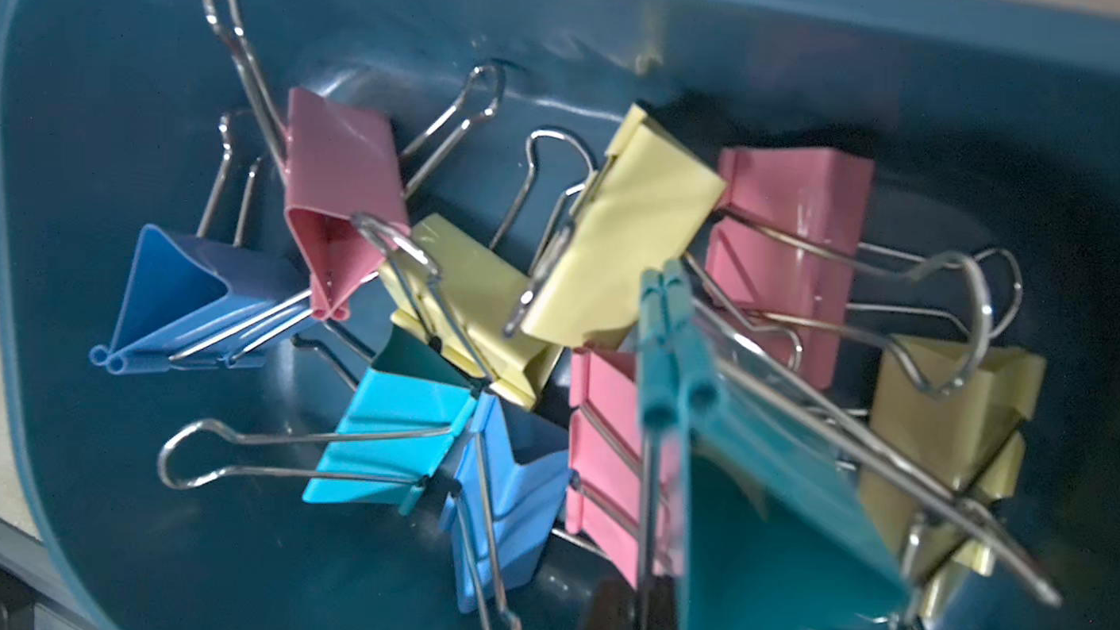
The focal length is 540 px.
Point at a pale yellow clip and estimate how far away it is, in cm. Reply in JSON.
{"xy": [647, 209], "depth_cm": 11.7}
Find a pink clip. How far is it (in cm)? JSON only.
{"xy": [340, 166], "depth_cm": 13.2}
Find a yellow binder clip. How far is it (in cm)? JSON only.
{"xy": [483, 282], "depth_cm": 14.4}
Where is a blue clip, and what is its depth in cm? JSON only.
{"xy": [414, 390], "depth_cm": 15.2}
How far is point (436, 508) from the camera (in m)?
0.178
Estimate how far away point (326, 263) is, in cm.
13.2
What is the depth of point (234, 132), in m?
0.150
